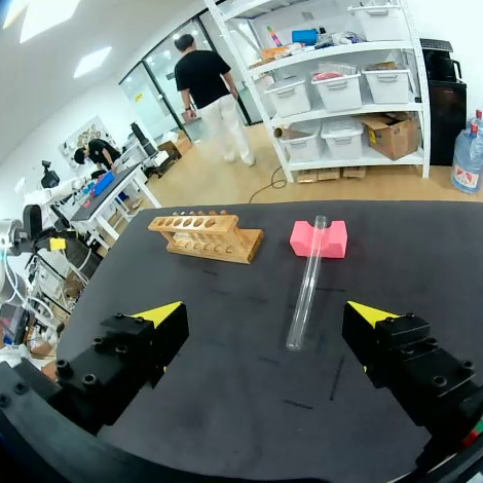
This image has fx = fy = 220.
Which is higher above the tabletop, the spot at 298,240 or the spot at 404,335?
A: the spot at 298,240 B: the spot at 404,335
B
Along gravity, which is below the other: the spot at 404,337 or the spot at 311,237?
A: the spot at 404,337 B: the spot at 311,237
B
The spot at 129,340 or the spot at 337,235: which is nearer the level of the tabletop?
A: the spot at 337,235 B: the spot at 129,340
A
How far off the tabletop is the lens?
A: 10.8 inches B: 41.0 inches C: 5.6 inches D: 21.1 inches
A
